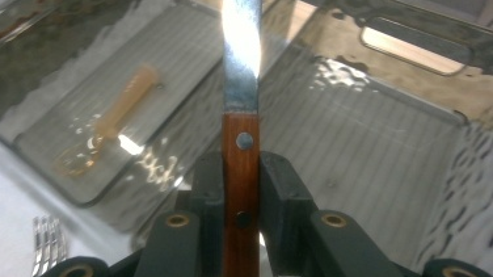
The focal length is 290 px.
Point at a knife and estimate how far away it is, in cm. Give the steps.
Position in the image: (240, 121)
Edges: (221, 154), (258, 155)
Size in pixels = sqrt((258 - 221)^2 + (155 - 154)^2) = 37 px
True size ≈ 1.1 cm
Distance = focal length * true size / size in pixels = 290 * 1.1 / 37 = 8.6 cm
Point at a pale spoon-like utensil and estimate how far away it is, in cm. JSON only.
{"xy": [110, 118], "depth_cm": 25.6}
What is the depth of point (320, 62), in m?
0.297
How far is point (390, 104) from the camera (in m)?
0.268
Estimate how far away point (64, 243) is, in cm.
21.9
